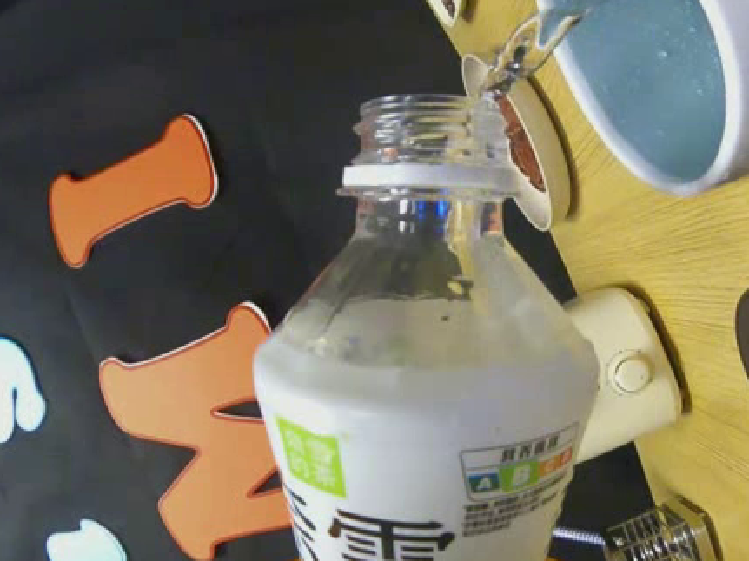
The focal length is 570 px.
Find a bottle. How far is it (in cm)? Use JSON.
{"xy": [424, 374], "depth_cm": 7.7}
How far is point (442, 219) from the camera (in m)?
0.089
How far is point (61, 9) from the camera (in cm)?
69.7
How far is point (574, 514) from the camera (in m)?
0.669
